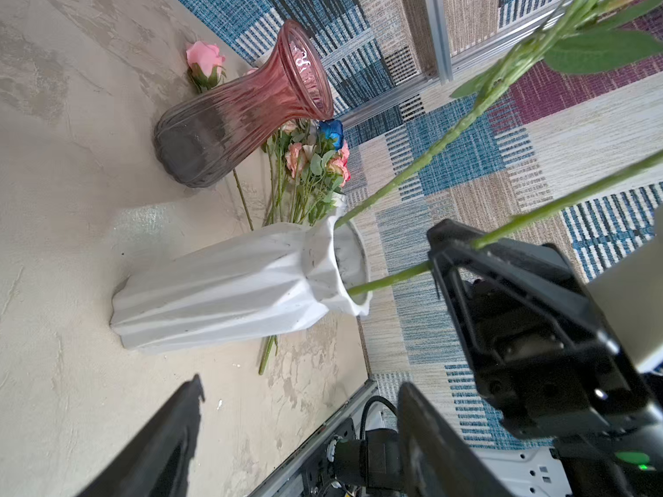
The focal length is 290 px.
The white ribbed vase at [237, 287] left of the gripper? yes
what's the forward distance to the white ribbed vase at [237, 287] from the fingertips along the gripper's axis
Tell me briefly. 107 millimeters ahead.
